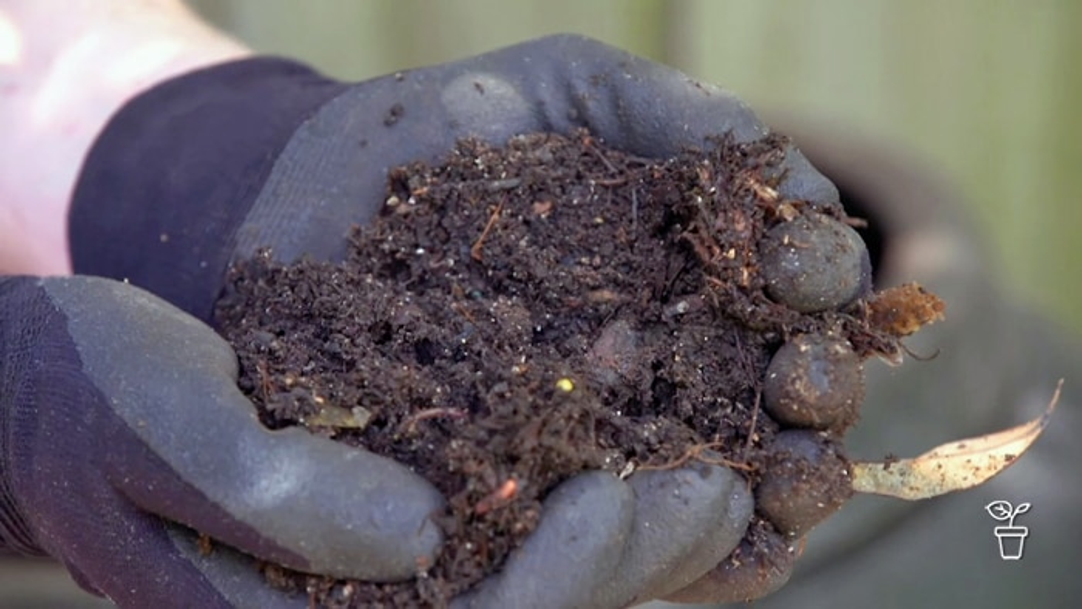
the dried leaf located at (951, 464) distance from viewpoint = 0.376 meters
